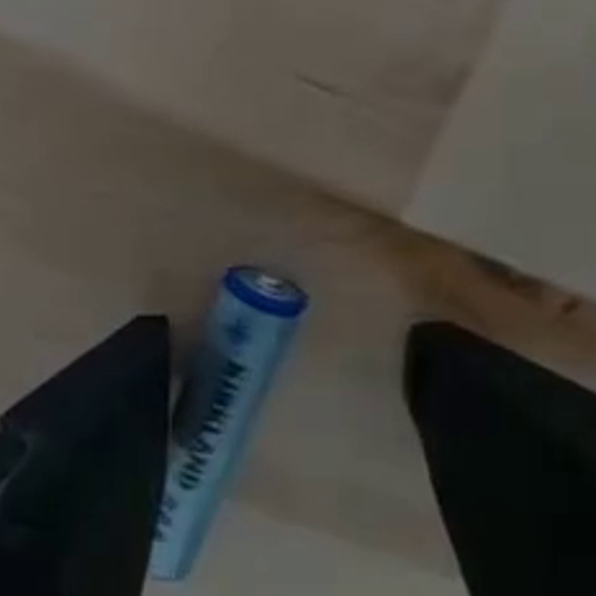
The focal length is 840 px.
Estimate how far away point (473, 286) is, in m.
0.098
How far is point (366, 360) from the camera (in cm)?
10.1
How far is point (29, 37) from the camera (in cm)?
9.2
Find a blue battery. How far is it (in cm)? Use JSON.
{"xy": [219, 407], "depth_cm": 10.1}
